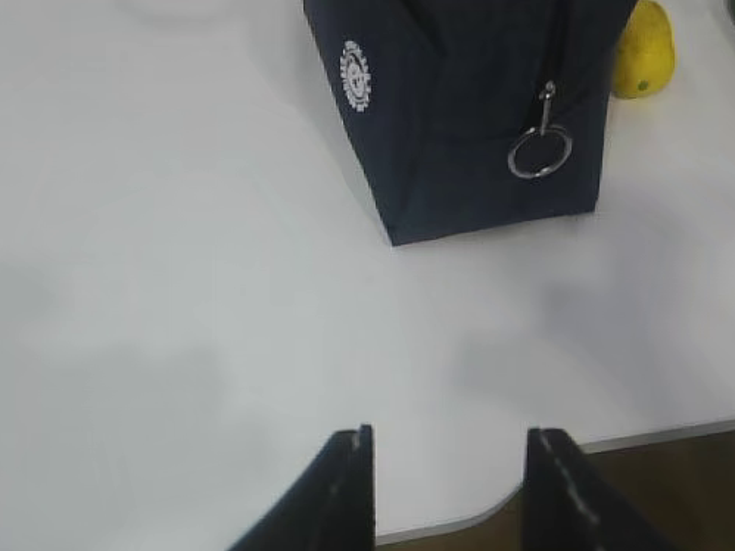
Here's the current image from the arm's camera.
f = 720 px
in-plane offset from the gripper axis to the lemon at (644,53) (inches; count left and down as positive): [-4.7, -1.9]
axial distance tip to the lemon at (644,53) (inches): 14.0
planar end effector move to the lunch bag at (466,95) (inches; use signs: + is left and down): [-0.3, -1.6]
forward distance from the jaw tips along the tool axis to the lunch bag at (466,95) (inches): 8.2
